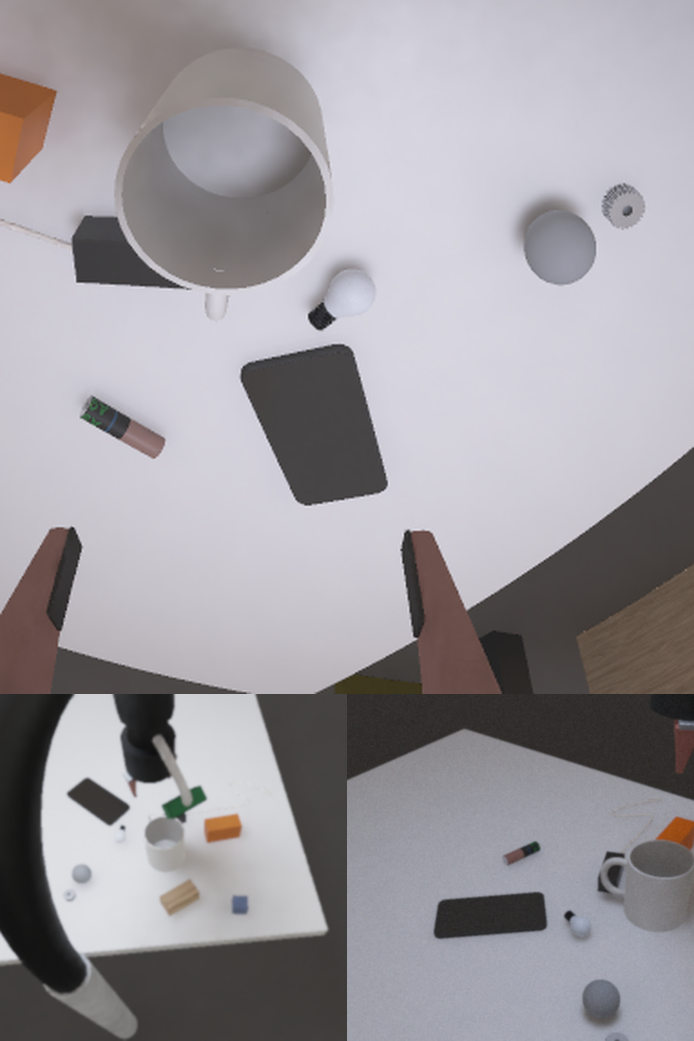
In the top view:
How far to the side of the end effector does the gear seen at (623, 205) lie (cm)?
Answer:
Measured sideways from the fingers, the position of the gear seen at (623, 205) is 20.7 centimeters right.
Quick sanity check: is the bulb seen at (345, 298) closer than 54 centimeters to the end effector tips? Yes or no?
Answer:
yes
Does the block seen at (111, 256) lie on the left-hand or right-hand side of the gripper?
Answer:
With respect to the fingers, the block seen at (111, 256) is located on the left.
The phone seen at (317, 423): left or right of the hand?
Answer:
In the photo, the phone seen at (317, 423) is found to the right of the gripper.
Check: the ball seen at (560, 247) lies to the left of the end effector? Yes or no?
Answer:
no
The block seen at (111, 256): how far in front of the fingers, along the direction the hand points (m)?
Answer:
In the pointing direction, the distance still to close between the jaws and the block seen at (111, 256) is 0.216 meters.
